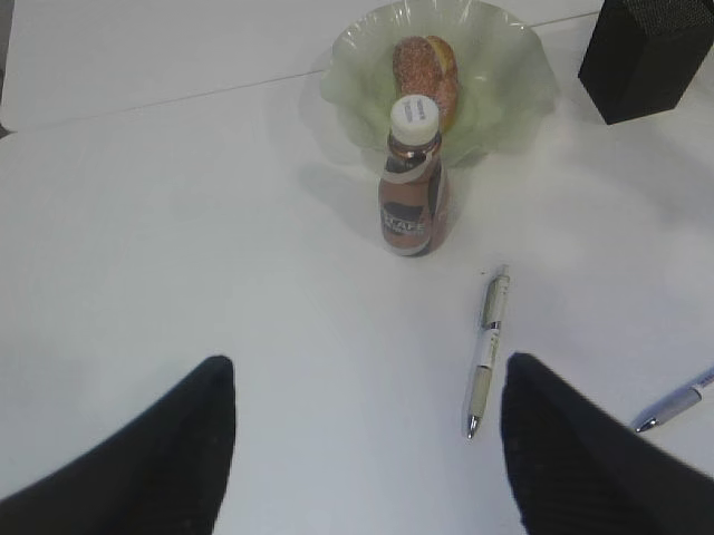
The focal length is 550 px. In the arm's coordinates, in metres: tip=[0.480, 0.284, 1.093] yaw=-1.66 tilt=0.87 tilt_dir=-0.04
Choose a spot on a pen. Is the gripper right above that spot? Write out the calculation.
Pen: pixel (494, 307)
Spot straight below the gripper: (386, 503)
Gap right in the image ≈ 0.092 m
Gap up in the image ≈ 0.146 m
Image right, in the arm's axes = (cos(yaw), sin(yaw)) = (cos(-1.66), sin(-1.66)) = (-0.089, -0.996)
Image up, in the arm's axes = (-sin(yaw), cos(yaw)) = (0.996, -0.089)
Move = gap right · image right + gap up · image up = 0.092 · (-0.089, -0.996) + 0.146 · (0.996, -0.089) = (0.137, -0.105) m
Target = tip + move = (0.480, 0.284) + (0.137, -0.105) = (0.617, 0.179) m
Distance to move = √(0.137² + (-0.105)²) = 0.173 m
Lined up (within 0.02 m)? 0.173 ≥ 0.02, so no
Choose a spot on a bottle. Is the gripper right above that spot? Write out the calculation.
Bottle: pixel (413, 184)
Spot straight below the gripper: (386, 503)
Gap right in the image ≈ 0.025 m
Gap up in the image ≈ 0.202 m
Image right, in the arm's axes = (cos(yaw), sin(yaw)) = (cos(-1.66), sin(-1.66)) = (-0.089, -0.996)
Image up, in the arm's axes = (-sin(yaw), cos(yaw)) = (0.996, -0.089)
Move = gap right · image right + gap up · image up = 0.025 · (-0.089, -0.996) + 0.202 · (0.996, -0.089) = (0.199, -0.043) m
Target = tip + move = (0.480, 0.284) + (0.199, -0.043) = (0.679, 0.241) m
Distance to move = √(0.199² + (-0.043)²) = 0.204 m
Lined up (within 0.02 m)? 0.204 ≥ 0.02, so no
